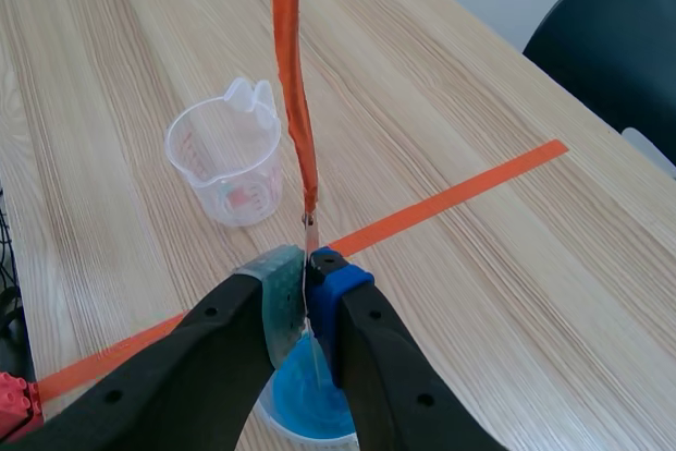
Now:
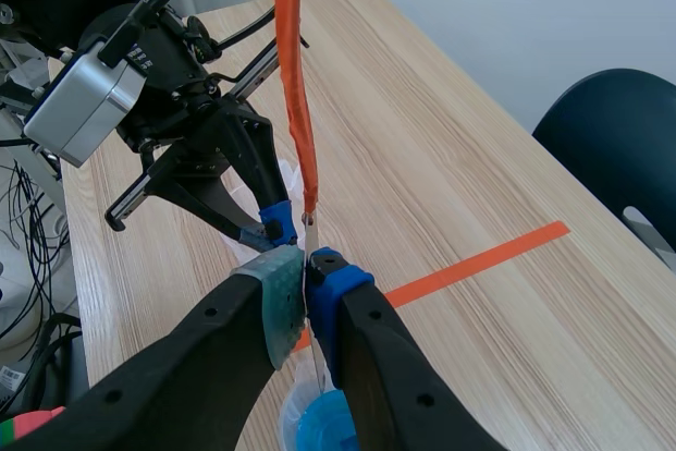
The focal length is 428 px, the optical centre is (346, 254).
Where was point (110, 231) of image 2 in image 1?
[50, 178]
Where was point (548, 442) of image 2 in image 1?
[559, 375]
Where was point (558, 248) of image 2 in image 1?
[558, 169]
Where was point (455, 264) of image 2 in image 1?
[445, 190]
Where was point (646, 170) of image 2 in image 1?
[647, 83]
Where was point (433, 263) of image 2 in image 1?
[420, 190]
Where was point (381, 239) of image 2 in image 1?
[361, 168]
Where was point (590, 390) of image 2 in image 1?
[602, 316]
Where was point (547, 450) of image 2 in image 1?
[558, 383]
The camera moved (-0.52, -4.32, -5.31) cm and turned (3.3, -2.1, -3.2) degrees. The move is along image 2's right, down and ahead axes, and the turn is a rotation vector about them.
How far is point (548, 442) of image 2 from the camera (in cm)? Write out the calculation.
Same point in image 1: (559, 375)
Lens distortion: small
Corrected for the turn = (559, 375) rotated by (-3.3, 2.1, 3.2) degrees = (575, 417)
Shift in x = 575 - 548 = 27 px
Pixels from centre = 575 - 346 = 229 px
Depth = (focal length * move right - pixels from centre * move ahead) / shift = (428 * (-0.52) - 229 * (-5.31)) / 27 = (-222.56 - (-1215.99)) / 27 = 993.43 / 27 = 36.8 cm
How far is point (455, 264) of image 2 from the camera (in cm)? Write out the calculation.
Same point in image 1: (445, 190)
Lens distortion: small
Corrected for the turn = (445, 190) rotated by (-3.3, 2.1, 3.2) degrees = (464, 221)
Shift in y = 221 - 264 = -43 px
Pixels from centre = 221 - 254 = -33 px
Depth = (focal length * move down - pixels from centre * move ahead) / shift = (428 * (-4.32) - (-33) * (-5.31)) / (-43) = (-1848.96 - 175.23) / (-43) = -2024.19 / (-43) = 47.1 cm
